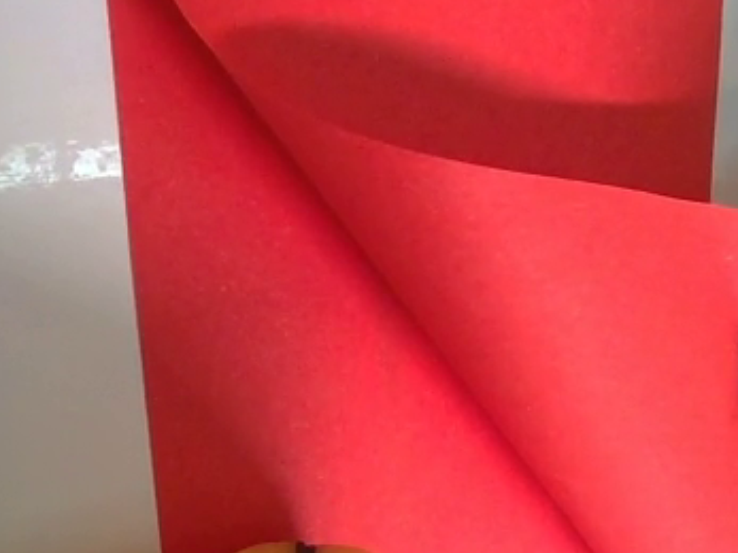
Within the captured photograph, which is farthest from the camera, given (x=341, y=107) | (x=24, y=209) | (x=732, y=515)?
(x=732, y=515)

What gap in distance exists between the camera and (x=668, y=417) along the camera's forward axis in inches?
4.29

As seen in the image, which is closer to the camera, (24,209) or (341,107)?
(24,209)

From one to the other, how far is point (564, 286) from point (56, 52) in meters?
0.06

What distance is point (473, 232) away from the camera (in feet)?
0.29

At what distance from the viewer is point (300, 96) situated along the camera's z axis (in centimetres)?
8.9

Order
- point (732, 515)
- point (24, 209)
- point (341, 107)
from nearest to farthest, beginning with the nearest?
point (24, 209) → point (341, 107) → point (732, 515)

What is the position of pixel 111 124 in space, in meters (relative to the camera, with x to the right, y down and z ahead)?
(-0.024, -0.014, 0.076)

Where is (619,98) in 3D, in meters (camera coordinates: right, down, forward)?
(0.035, -0.025, 0.123)

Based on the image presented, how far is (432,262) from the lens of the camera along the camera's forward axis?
0.301 ft

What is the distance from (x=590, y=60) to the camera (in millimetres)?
118

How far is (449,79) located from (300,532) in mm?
56

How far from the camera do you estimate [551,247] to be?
93 millimetres

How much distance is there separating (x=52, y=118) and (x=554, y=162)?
6.9 centimetres

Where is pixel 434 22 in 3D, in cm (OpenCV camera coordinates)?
(0.8, -3.0, 10.0)

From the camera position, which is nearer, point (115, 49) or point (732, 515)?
point (115, 49)

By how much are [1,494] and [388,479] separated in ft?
0.15

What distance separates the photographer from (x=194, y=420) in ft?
0.28

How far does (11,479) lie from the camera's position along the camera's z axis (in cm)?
7.4

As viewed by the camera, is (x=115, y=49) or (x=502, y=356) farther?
(x=502, y=356)

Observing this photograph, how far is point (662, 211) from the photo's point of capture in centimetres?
9.9
